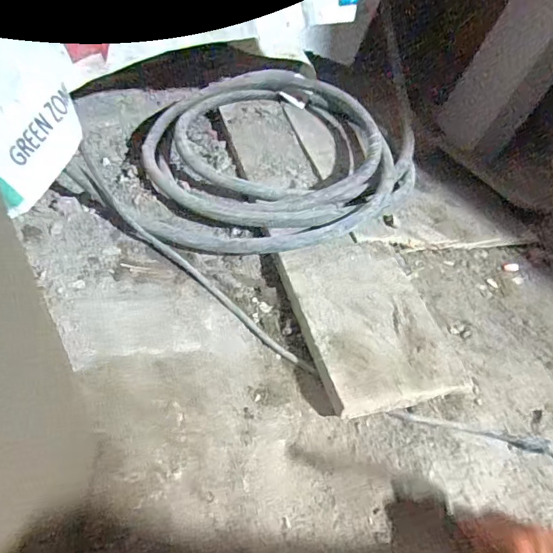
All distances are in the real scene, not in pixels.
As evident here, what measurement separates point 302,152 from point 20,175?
0.528 meters

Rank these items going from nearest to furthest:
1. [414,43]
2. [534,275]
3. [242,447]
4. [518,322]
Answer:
[242,447], [518,322], [534,275], [414,43]

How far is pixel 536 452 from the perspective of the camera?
55.7 cm

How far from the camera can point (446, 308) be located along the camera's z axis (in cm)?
73.9

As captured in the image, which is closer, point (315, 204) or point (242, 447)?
point (242, 447)

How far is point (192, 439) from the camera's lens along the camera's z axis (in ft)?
1.771

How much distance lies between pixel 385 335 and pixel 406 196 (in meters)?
0.330

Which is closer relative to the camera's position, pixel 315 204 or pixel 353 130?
pixel 315 204

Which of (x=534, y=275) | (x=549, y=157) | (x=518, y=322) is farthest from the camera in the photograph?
(x=549, y=157)

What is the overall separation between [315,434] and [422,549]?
160mm

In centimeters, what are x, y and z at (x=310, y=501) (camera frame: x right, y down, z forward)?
(3.8, 24.9, 50.9)

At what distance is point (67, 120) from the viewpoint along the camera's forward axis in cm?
72.4

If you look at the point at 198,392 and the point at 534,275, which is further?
the point at 534,275

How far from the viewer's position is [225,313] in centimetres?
67.2

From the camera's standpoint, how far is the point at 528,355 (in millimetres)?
673

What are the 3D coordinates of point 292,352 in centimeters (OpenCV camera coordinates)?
(2.1, 10.4, 62.8)

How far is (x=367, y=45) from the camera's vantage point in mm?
1143

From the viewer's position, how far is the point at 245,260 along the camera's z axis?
0.762 meters

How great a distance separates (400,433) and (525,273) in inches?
16.62

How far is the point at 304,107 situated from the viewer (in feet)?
3.667

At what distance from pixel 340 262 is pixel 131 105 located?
0.764 m

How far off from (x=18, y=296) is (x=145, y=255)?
17.46 inches

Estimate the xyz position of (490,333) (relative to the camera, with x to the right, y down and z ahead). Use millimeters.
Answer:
(331, 88, 710)
